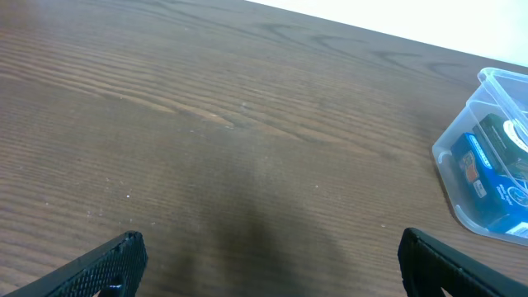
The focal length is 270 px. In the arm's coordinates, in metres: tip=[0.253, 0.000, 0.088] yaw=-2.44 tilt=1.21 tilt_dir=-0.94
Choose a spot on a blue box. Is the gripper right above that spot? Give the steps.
Blue box: pixel (499, 200)
Where the gripper would land: below the picture
Error right in the picture ≈ 0.201 m
Error up in the picture ≈ 0.075 m
Picture right, in the arm's axes = (cos(yaw), sin(yaw)) = (cos(-2.44), sin(-2.44)) = (-0.764, -0.645)
Picture up, in the arm's axes = (-sin(yaw), cos(yaw)) = (0.645, -0.764)
Move = error right · picture right + error up · picture up = 0.201 · (-0.764, -0.645) + 0.075 · (0.645, -0.764) = (-0.105, -0.187) m
Goal = tip + move = (0.253, 0.000) + (-0.105, -0.187) = (0.148, -0.187) m
Distance to move = √((-0.105)² + (-0.187)²) = 0.214 m
Lined up (within 0.02 m)? 0.214 ≥ 0.02, so no
